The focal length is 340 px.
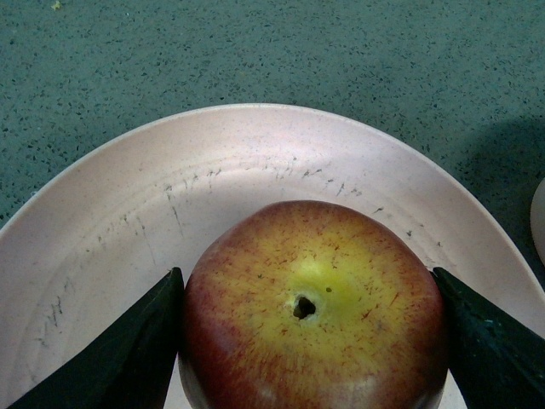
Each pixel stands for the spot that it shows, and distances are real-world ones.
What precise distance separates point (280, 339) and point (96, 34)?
8.95 inches

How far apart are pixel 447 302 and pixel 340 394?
0.127 ft

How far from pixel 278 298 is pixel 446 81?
210mm

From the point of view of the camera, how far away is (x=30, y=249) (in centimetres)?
13.1

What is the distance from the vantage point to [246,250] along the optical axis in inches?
3.34

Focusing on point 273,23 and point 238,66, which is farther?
point 273,23

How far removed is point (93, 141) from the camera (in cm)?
17.9

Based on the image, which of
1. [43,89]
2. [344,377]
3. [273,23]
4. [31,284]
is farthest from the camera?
[273,23]

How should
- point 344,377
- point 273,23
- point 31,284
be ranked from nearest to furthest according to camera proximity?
1. point 344,377
2. point 31,284
3. point 273,23

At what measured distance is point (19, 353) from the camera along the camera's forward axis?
12.5 cm

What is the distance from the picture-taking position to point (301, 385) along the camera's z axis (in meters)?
0.068

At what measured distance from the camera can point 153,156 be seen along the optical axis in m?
0.156

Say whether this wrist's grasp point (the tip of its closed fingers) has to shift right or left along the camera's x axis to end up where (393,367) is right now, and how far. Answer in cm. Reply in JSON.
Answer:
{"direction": "right", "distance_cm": 1.7}

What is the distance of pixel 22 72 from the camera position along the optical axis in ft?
0.640

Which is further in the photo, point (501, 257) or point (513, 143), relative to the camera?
point (513, 143)

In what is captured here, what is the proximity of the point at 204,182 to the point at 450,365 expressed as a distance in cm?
12.4

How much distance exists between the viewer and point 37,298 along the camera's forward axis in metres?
0.132

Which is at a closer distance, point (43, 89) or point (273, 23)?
point (43, 89)

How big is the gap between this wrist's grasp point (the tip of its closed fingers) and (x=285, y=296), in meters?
0.025

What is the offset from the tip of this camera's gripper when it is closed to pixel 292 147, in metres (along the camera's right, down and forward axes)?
(0.001, -0.052, 0.068)

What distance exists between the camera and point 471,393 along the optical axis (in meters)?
0.079

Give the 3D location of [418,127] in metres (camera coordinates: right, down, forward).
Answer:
(0.087, -0.049, 0.201)

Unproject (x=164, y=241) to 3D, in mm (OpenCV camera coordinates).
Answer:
(-49, 15, 154)

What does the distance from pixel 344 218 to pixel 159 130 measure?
10.1 centimetres

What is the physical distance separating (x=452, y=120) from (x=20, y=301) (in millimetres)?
237

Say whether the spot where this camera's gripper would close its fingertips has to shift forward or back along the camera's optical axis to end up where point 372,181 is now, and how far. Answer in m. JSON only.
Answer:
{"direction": "forward", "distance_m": 0.065}

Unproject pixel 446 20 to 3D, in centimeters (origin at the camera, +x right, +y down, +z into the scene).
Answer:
(12.9, -14.0, 24.8)
